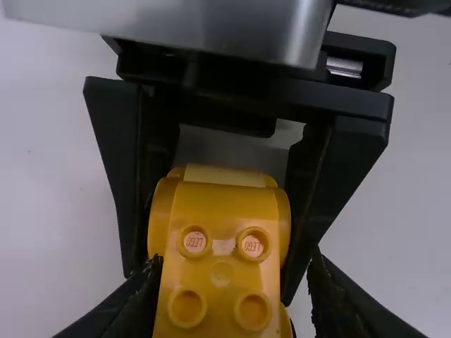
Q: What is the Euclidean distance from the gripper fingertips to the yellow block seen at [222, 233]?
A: Around 0.7 inches.
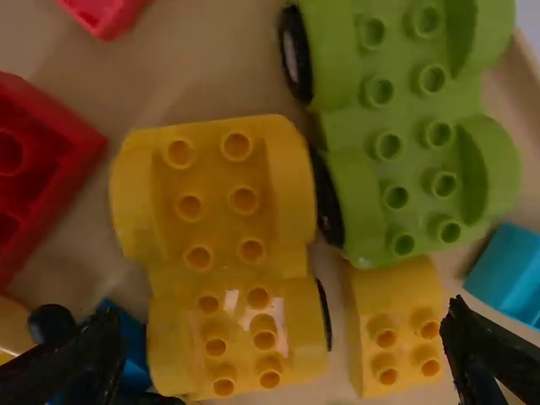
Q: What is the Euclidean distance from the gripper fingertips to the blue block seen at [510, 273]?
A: Around 3.7 inches.
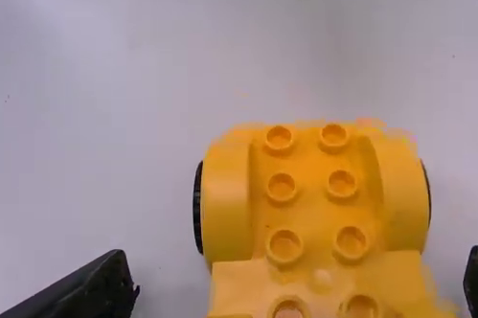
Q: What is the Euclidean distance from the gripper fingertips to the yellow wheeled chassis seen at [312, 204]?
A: Around 0.7 inches.
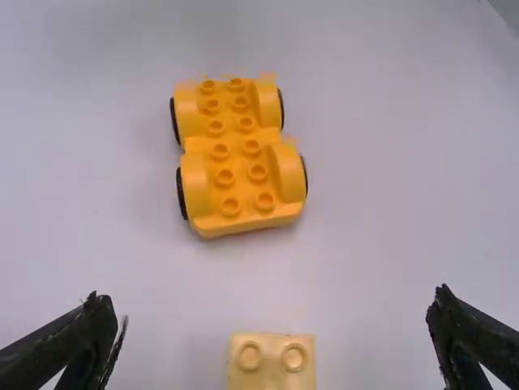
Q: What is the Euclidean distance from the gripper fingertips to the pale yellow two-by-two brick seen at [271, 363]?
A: Around 1.3 inches.
